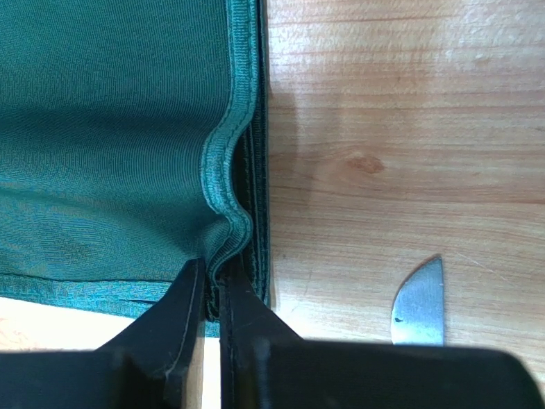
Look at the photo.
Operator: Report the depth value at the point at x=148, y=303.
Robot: The depth is 6.6 inches.
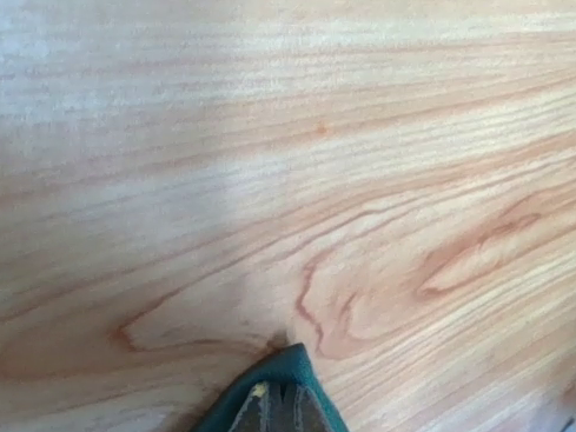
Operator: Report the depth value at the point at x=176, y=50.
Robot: The depth is 4.0 inches.
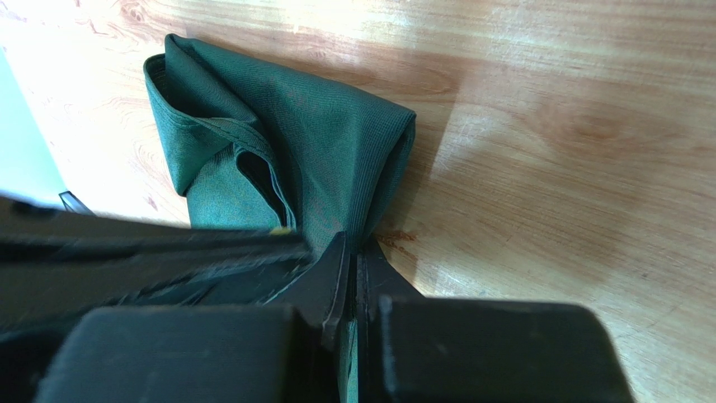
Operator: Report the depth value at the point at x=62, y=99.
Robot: The depth is 14.6 inches.
